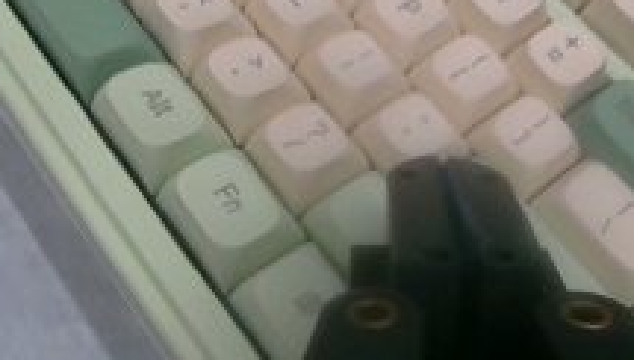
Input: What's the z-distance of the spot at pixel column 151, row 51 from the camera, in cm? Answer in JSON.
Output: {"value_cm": 13.0}
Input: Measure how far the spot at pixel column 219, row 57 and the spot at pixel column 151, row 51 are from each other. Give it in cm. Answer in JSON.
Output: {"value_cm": 1.4}
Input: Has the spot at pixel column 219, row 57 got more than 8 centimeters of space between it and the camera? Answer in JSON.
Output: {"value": true}
